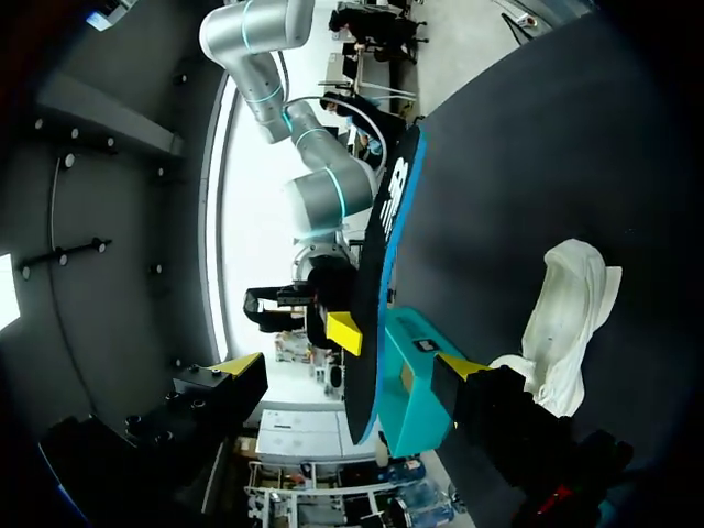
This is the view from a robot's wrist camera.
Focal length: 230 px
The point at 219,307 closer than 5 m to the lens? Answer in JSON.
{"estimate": true}
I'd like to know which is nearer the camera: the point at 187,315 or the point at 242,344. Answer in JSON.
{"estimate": "point at 187,315"}
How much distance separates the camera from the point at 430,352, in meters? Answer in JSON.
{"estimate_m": 0.5}
